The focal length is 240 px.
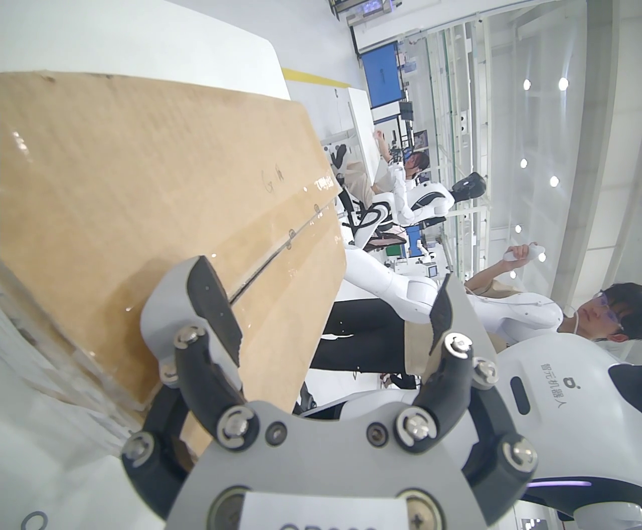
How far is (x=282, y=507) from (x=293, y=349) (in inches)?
6.12

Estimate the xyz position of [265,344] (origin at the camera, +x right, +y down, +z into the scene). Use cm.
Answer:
(-4.2, 5.5, 16.4)

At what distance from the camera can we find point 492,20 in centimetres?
414.3

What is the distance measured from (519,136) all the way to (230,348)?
719.0cm

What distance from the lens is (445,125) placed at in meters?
5.543

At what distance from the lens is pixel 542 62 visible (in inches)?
158.03

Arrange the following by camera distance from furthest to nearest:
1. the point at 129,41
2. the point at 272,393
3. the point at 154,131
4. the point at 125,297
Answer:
the point at 129,41, the point at 272,393, the point at 154,131, the point at 125,297

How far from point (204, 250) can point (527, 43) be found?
7114 millimetres

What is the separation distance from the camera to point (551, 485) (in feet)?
1.056

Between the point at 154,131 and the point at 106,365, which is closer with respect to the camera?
the point at 106,365

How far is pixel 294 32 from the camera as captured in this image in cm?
238.6

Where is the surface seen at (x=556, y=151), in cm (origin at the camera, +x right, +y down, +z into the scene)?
(443.4, -220.7, 429.1)

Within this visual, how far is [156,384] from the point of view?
0.303ft

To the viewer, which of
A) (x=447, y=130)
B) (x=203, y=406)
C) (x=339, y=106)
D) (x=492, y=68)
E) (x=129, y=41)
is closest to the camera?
(x=203, y=406)

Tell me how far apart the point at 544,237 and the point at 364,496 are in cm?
686.3

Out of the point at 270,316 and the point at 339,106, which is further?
the point at 339,106

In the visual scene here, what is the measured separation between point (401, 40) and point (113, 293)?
6.599 m

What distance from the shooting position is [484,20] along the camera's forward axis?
13.613 ft

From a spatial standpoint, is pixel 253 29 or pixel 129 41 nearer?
pixel 129 41

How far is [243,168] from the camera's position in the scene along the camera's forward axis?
16.5 cm

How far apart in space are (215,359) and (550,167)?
6602 millimetres

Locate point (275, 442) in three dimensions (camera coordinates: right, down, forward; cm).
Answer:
(-1.2, 4.2, 5.5)

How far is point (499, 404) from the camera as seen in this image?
0.071 metres
